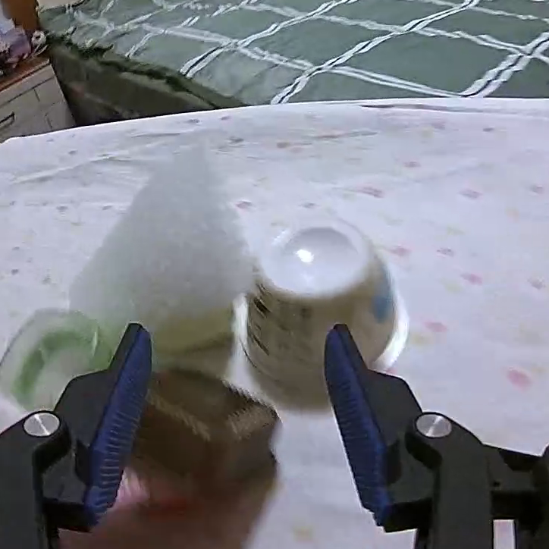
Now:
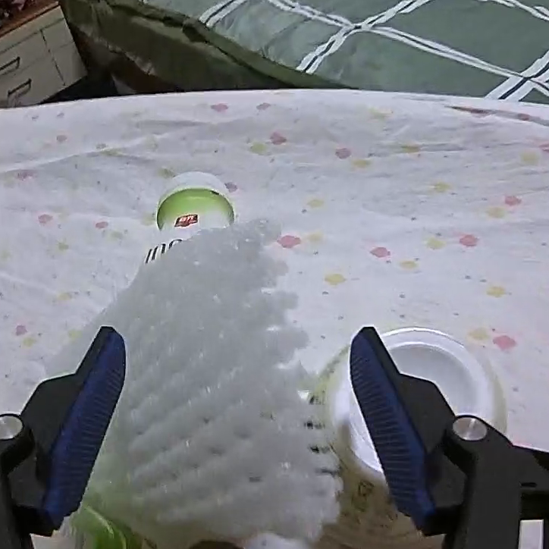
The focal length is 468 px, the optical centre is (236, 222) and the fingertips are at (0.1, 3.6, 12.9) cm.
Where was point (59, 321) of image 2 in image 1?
[77, 270]
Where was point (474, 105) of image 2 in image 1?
[385, 102]
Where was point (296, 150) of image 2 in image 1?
[249, 146]
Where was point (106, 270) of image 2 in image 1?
[112, 235]
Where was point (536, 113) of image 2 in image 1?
[435, 103]
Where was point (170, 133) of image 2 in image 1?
[156, 142]
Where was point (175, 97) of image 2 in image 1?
[159, 118]
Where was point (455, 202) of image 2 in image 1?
[369, 172]
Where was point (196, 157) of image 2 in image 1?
[176, 157]
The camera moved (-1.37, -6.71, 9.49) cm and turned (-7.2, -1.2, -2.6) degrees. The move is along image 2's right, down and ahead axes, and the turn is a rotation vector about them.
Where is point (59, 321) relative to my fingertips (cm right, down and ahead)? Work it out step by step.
Same point in image 1: (77, 270)
Lens distortion: noticeable, but triangulation still works here
Without the rotation = (77, 270) rotated by (7.2, 1.2, 2.6) degrees = (88, 204)
Shift in y = 204 - 321 = -117 px
Pixels from centre = 204 - 222 = -18 px
Depth = (focal length * move down - pixels from centre * move ahead) / shift = (468 * (-6.71) - (-18) * 9.49) / (-117) = (-3140.28 - (-170.82)) / (-117) = -2969.46 / (-117) = 25.4 cm
Right of the camera: about -10.3 cm
Down from the camera: about 5.8 cm
Offset = (right, down, depth) - fingertips = (-10.3, 5.8, 25.4) - (0.1, 3.6, 12.9) = (-10.4, 2.2, 12.5) cm
Is that point where the fingertips would close? no
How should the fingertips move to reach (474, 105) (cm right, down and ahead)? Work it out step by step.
Same point in image 1: (385, 102)
Lens distortion: too large to triangulate
Depth by eye: about 26.3 cm
Right of the camera: about 15.2 cm
Down from the camera: about -7.4 cm
Offset = (right, down, depth) - fingertips = (15.2, -7.4, 26.3) - (0.1, 3.6, 12.9) = (15.1, -11.0, 13.4) cm
Is that point where the fingertips would close? no
